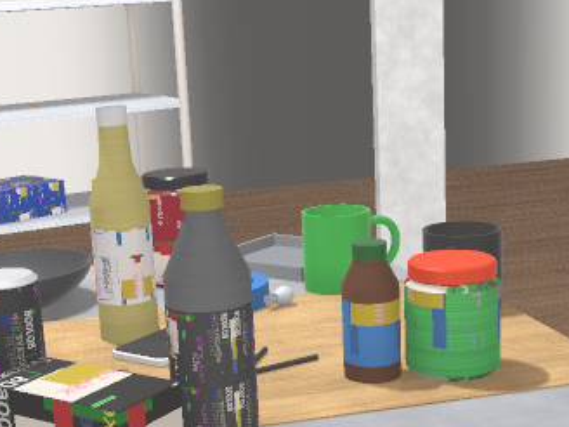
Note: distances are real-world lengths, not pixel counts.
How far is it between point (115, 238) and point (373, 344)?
28.7 centimetres

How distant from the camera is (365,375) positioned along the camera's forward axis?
935mm

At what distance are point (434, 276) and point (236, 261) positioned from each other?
0.734 ft

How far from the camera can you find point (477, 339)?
921 mm

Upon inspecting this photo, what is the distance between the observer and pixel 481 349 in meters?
0.92

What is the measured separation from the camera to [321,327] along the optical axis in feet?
3.63

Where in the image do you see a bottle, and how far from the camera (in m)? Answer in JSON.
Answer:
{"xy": [122, 236], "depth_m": 1.060}

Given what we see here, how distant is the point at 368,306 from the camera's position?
0.92 meters

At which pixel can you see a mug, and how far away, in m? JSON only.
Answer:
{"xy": [335, 243], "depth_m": 1.213}

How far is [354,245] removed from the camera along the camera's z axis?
92.9 centimetres

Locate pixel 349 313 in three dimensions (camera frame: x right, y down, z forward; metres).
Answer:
(0.055, 0.085, 0.932)

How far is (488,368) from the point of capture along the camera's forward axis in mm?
932

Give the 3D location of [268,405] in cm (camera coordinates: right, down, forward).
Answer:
(-1.3, 15.7, 89.4)

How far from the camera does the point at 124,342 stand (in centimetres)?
107.9
